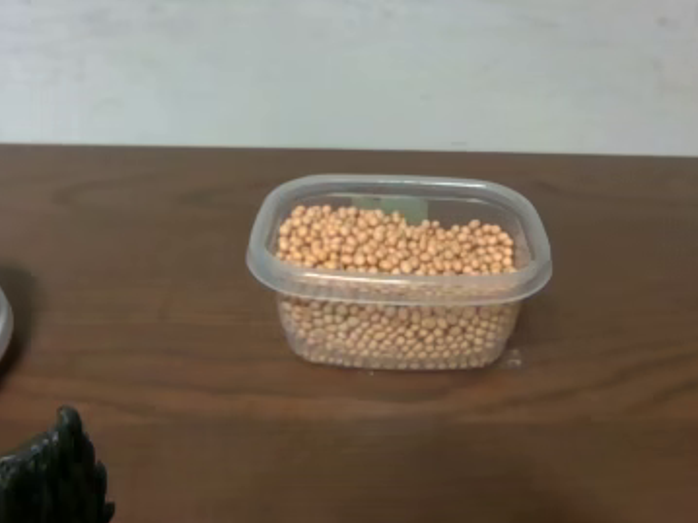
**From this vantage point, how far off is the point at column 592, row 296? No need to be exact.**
Roughly 41 cm.

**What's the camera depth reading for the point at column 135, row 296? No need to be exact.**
Roughly 42 cm.

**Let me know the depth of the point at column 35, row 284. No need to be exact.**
Roughly 43 cm.

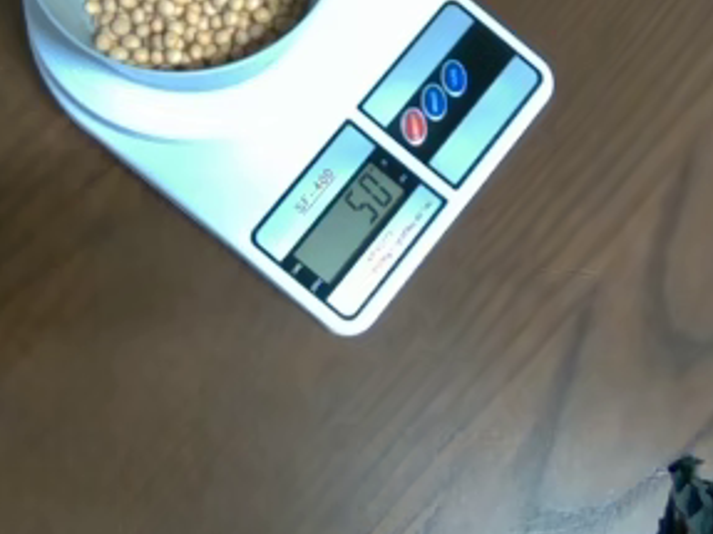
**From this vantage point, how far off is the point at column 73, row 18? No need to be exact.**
Roughly 30 cm.

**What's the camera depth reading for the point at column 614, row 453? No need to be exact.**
Roughly 35 cm.

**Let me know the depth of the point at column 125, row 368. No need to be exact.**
Roughly 34 cm.

